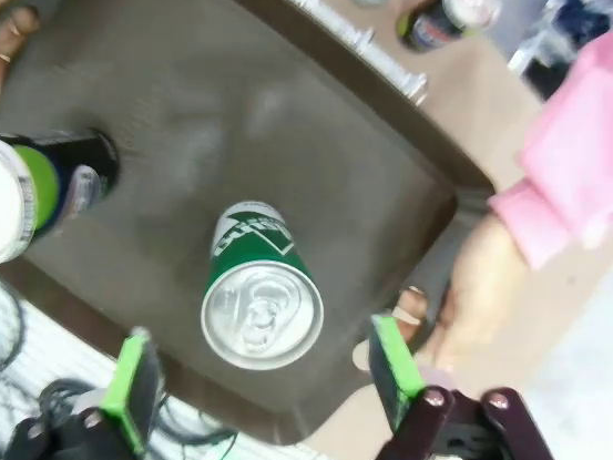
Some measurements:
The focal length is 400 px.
The surface at 430,421 lies at a distance from the surface at 9,347 of about 78.8cm.
The surface at 468,122 sits 46.8cm from the camera.
From the viewpoint of this photo, the surface at 50,262 is 29.8cm away.
The estimated depth of the surface at 430,421 from the camera is 8.7cm.
The surface at 558,266 lies at a distance from the surface at 50,262 of about 65.8cm.
The surface at 539,365 lies at roughly 58.0cm from the camera.
